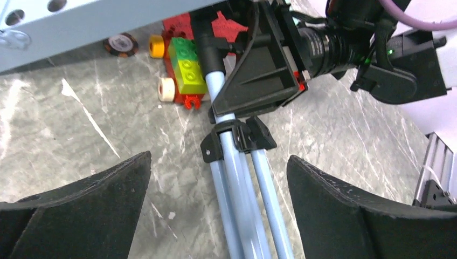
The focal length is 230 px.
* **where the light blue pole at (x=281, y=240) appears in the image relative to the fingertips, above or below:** Below
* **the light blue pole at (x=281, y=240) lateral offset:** Right by 50 millimetres
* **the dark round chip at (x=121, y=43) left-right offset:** Left by 125 millimetres
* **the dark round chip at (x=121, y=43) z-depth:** 282 millimetres
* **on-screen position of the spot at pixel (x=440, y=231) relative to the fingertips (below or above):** Below
